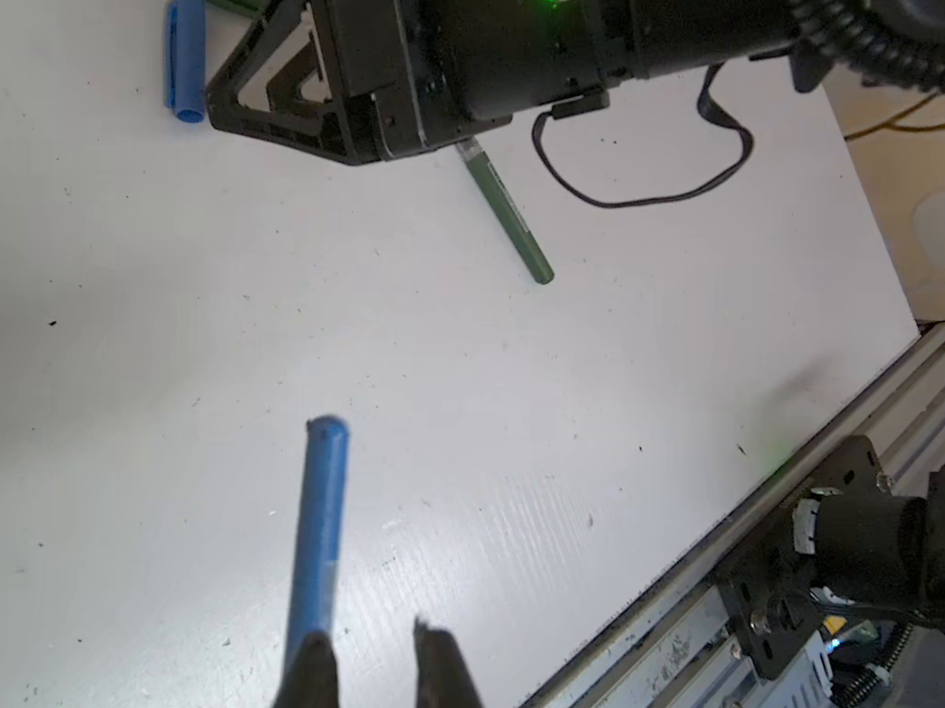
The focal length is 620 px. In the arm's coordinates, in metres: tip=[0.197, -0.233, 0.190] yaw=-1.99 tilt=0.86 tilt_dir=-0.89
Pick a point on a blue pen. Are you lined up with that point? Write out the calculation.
Blue pen: pixel (318, 520)
Going straight down, the gripper lands at: (165, 568)
Offset right in the image ≈ -0.004 m
Offset up in the image ≈ 0.020 m
Image right, in the arm's axes = (cos(yaw), sin(yaw)) = (cos(-1.99), sin(-1.99)) = (-0.407, -0.913)
Image up, in the arm's axes = (-sin(yaw), cos(yaw)) = (0.913, -0.407)
Move = offset right × image right + offset up × image up = -0.004 × (-0.407, -0.913) + 0.020 × (0.913, -0.407) = (0.020, -0.004) m
New position = tip + move = (0.197, -0.233) + (0.020, -0.004) = (0.217, -0.237) m
Distance to move = √(0.020² + (-0.004)²) = 0.02040 m
Lined up (within 0.02 m)? 0.02040 ≥ 0.02, so no
